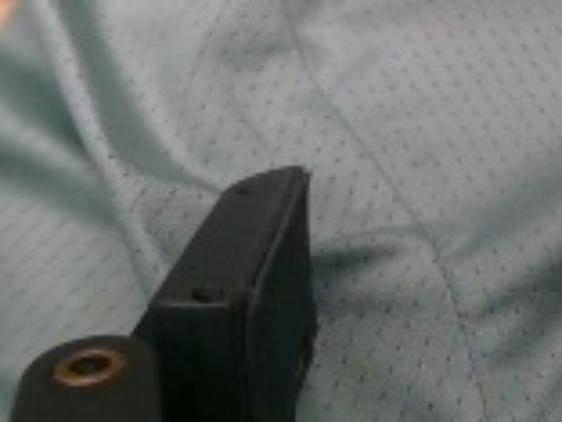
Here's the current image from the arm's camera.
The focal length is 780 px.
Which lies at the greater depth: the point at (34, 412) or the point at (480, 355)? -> the point at (480, 355)
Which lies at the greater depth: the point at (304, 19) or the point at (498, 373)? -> the point at (304, 19)
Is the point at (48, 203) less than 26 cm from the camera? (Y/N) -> Y
